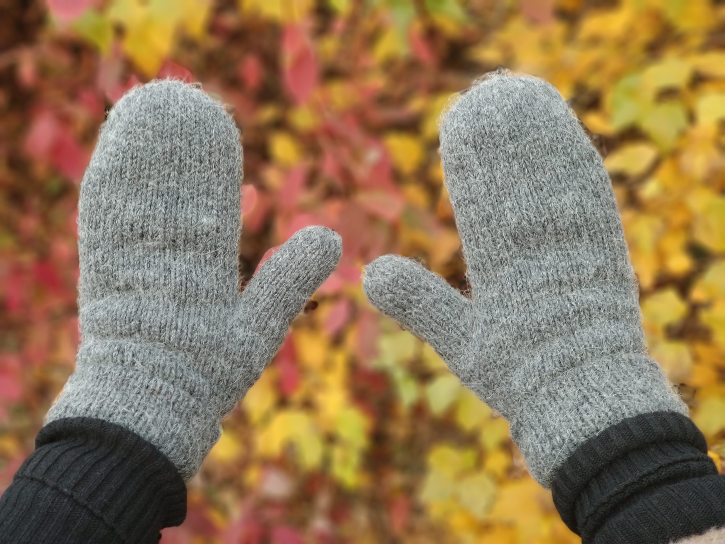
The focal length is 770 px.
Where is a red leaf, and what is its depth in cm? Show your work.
Pixel: (299, 63)
Opposite edges: (294, 25), (302, 101)
Apparent size = √((302 − 294)² + (101 − 25)²) = 76 px
Physical size ≈ 6.4 cm
Distance = focal length × physical size / apparent size = 770 × 6.4 / 76 = 64.8 cm
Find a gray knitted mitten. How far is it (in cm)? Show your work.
Pixel: (531, 276)
Opposite edges: (485, 79), (572, 450)
Apparent size = √((572 − 485)² + (450 − 79)²) = 381 px
Physical size ≈ 24.9 cm
Distance = focal length × physical size / apparent size = 770 × 24.9 / 381 = 50.3 cm
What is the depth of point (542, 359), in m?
0.491
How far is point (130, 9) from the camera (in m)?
0.598
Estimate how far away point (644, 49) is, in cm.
73.7
